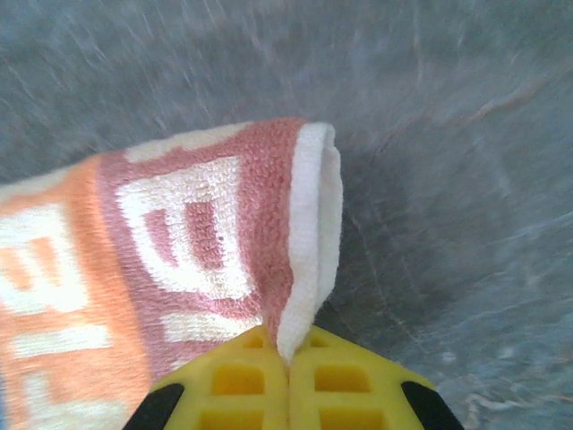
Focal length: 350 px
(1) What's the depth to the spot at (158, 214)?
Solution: 96 millimetres
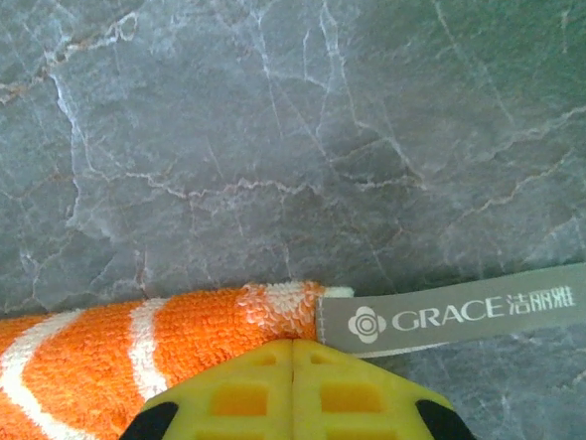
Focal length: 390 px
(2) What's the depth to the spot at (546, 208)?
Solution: 85 millimetres
